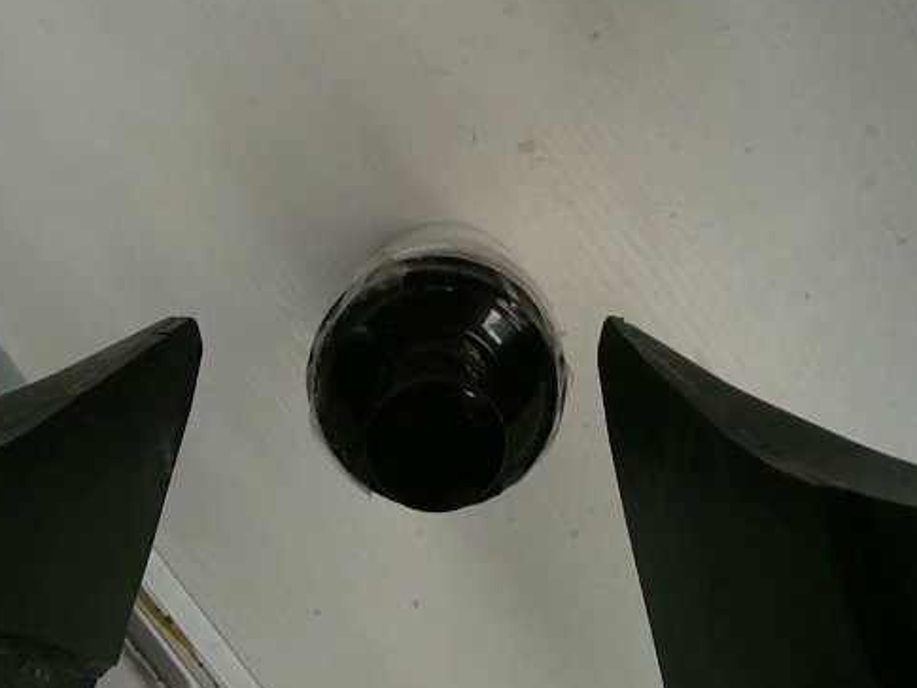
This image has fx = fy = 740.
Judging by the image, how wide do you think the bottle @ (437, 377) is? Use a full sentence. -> The true width of the bottle @ (437, 377) is 5.7 cm.
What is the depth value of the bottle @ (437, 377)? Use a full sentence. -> The distance from the camera to the bottle @ (437, 377) is 13.0 cm.
